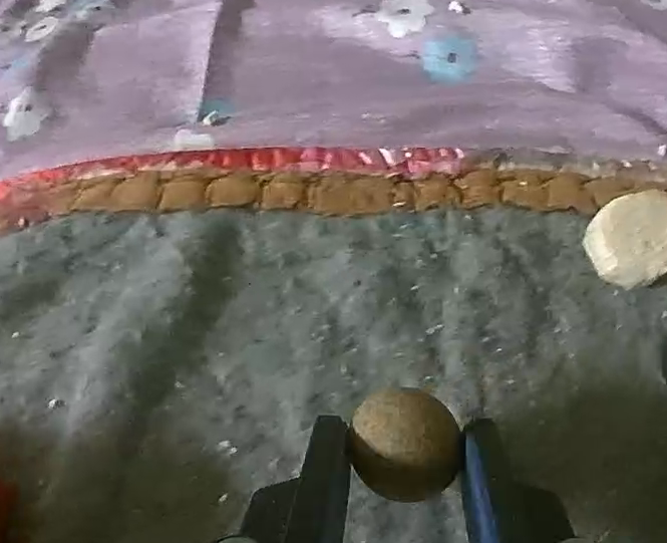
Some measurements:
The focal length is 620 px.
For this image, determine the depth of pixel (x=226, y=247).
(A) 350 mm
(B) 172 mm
B
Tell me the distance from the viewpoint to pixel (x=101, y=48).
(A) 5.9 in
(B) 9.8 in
B
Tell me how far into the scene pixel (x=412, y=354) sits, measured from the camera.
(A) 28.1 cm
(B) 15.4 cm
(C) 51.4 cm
B
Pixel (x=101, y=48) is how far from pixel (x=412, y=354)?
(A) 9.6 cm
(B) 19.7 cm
B
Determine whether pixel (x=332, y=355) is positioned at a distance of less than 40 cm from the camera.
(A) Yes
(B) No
A
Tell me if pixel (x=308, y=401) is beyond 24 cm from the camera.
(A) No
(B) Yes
A
